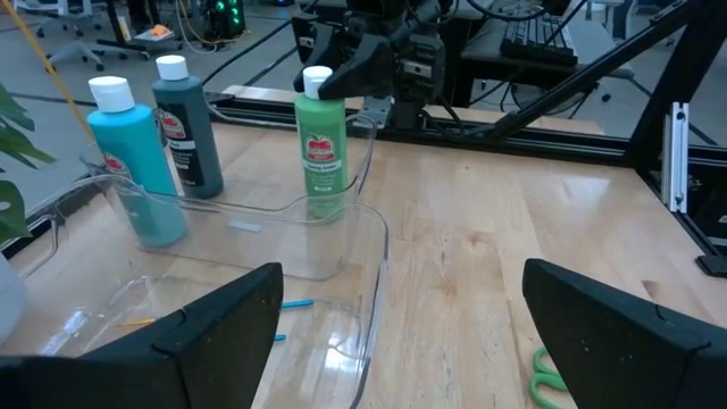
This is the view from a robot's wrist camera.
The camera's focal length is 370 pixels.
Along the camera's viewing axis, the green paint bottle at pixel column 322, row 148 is 36.3 centimeters out.
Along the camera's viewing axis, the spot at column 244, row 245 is 36.4 centimeters out.
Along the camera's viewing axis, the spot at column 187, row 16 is 427.6 centimeters out.
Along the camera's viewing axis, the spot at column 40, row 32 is 402.1 centimeters out.
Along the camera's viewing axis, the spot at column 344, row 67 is 34.1 centimeters out.
